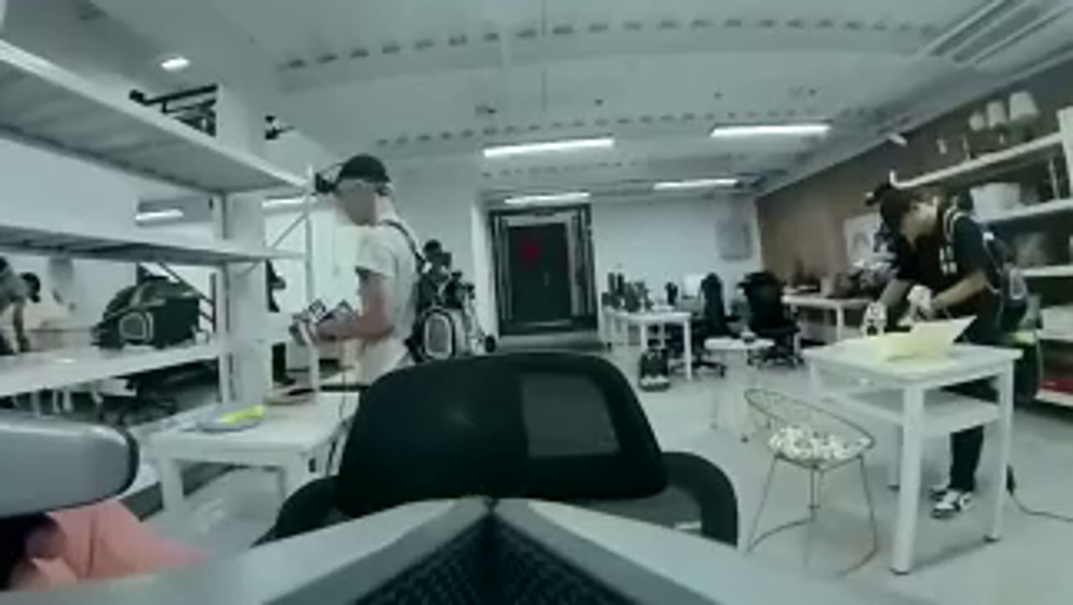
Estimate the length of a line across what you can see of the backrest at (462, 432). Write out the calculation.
Physical size ~ 31.7 cm
Opposite edges: (346, 439), (645, 422)
Apparent size = sqrt((645 - 346)**2 + (439 - 422)**2) = 299 px
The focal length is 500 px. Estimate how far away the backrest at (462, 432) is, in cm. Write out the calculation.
Distance from the camera = focal length * physical size / apparent size = 500 * 31.7 / 299 = 53.0 cm
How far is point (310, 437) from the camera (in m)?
1.47
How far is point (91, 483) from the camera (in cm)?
11.9
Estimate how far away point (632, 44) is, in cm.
328.7
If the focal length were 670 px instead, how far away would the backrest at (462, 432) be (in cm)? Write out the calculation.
Distance from the camera = focal length * physical size / apparent size = 670 * 31.7 / 299 = 71.0 cm
